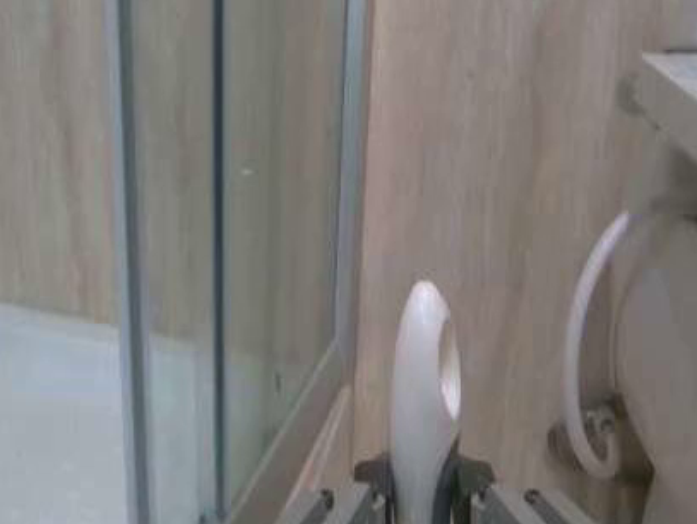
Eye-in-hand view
* **the surface at x=502, y=339 depth from viewpoint:** 74.1 cm.
* **the surface at x=141, y=0-the surface at x=497, y=60 closer to camera:** The surface at x=141, y=0.
* **depth at the surface at x=393, y=189:** 75.5 cm.
* **the surface at x=576, y=26 depth:** 68.0 cm.
* **the surface at x=506, y=382 depth (from camera):** 75.4 cm.
* **the surface at x=473, y=446 distance from viewpoint:** 77.5 cm.
